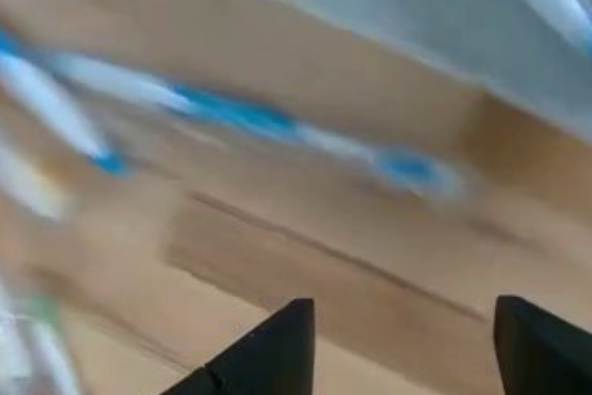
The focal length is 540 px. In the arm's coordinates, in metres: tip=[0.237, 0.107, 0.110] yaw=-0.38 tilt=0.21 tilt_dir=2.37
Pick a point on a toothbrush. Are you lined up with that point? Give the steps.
Toothbrush: at (402, 165)
Going straight down, the gripper lands at: (447, 188)
Offset right in the image ~ -0.019 m
Offset up in the image ~ 0.008 m
Image right, in the arm's axes = (cos(yaw), sin(yaw)) = (cos(-0.38), sin(-0.38)) = (0.929, -0.371)
Image up, in the arm's axes = (-sin(yaw), cos(yaw)) = (0.371, 0.929)
Move = offset right * image right + offset up * image up = -0.019 * (0.929, -0.371) + 0.008 * (0.371, 0.929) = (-0.015, 0.014) m
New position = tip + move = (0.237, 0.107) + (-0.015, 0.014) = (0.222, 0.121) m
Length of the move = sqrt((-0.015)**2 + 0.014**2) = 0.021 m
Lined up (within 0.02 m)? 0.021 >= 0.02, so no
